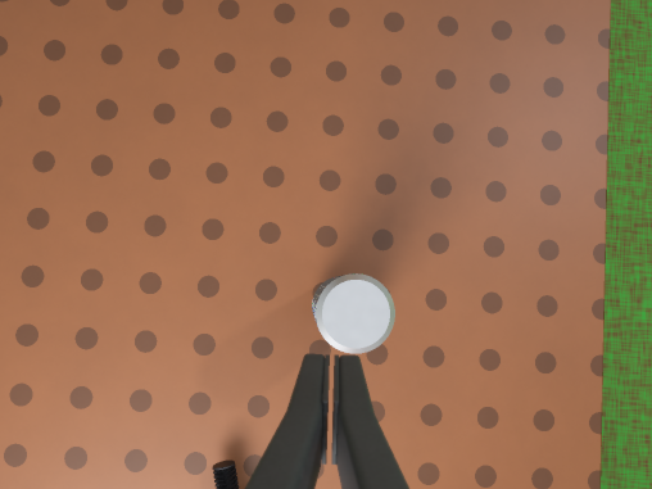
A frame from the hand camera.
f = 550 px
I'd like the distance from the camera to pixel <430, 161>. Report lengths in cm. Return JSON.
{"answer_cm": 50.6}
Estimate depth: the can at <353, 312>. Report lengths in cm. Return JSON.
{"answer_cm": 35.9}
Which is more close to camera, pixel <64, 265> or pixel <628, 19>? Return JSON.
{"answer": "pixel <64, 265>"}
What's the distance to pixel <48, 294> from the camera position in cm? Return JSON.
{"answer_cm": 48.2}
Compute the norm of the vector from pixel <48, 198> to the can at <353, 312>. Report lengths in cm. Return JSON.
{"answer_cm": 30.8}
Estimate depth: pixel <194, 161>. Report lengths in cm. Return JSON.
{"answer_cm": 49.6}
How far back from the lens is pixel <280, 193> in cm? Return JSON.
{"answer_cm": 49.8}
I'm wondering how far pixel <430, 161> is from pixel <48, 294>. Report lengths in cm. Return JSON.
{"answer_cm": 36.3}
